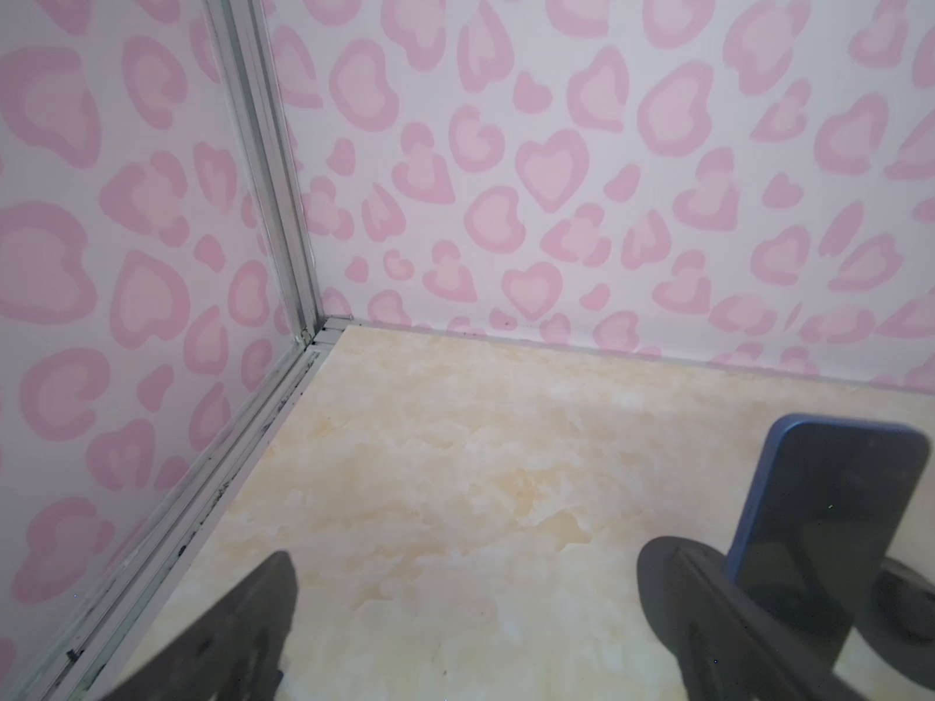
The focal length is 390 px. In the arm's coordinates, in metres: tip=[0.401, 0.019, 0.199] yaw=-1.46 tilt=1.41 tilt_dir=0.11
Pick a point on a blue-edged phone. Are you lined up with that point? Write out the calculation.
Blue-edged phone: pixel (827, 516)
Going straight down, the gripper lands: below the picture
Gap right in the picture ~ 0.173 m
Gap up in the picture ~ 0.061 m
Picture right, in the arm's axes = (cos(yaw), sin(yaw)) = (cos(-1.46), sin(-1.46)) = (0.111, -0.994)
Picture up, in the arm's axes = (-sin(yaw), cos(yaw)) = (0.994, 0.111)
Move = gap right * picture right + gap up * picture up = 0.173 * (0.111, -0.994) + 0.061 * (0.994, 0.111) = (0.080, -0.165) m
New position = tip + move = (0.401, 0.019) + (0.080, -0.165) = (0.481, -0.146) m
Length of the move = sqrt(0.080**2 + (-0.165)**2) = 0.183 m
Lined up (within 0.02 m)? 0.183 >= 0.02, so no
